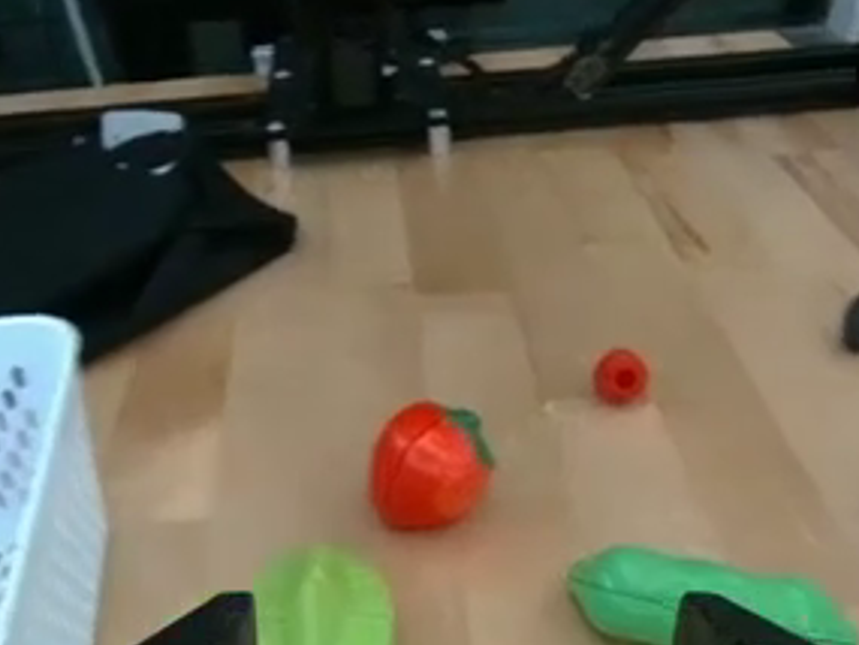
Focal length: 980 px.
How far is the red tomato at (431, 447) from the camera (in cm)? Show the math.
True size ≈ 4.5 cm
Edge pixels: (431, 402), (431, 525)
Size in the image = 525 − 402 = 123 px
Depth = focal length × true size / size in the image = 980 × 4.5 / 123 = 35.9 cm
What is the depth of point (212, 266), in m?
0.520
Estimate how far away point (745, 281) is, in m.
0.498
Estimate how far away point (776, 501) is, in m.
0.370
